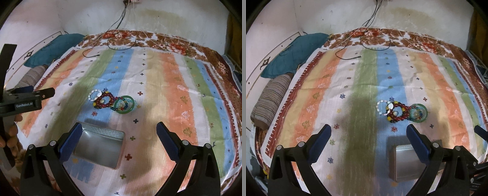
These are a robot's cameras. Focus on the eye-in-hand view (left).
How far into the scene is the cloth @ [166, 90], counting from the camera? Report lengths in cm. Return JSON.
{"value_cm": 35}
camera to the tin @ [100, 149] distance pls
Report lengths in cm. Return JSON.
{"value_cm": 23}
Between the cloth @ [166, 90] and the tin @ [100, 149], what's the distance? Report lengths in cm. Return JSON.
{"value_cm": 33}
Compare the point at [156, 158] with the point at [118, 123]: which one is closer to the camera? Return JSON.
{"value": "point at [156, 158]"}
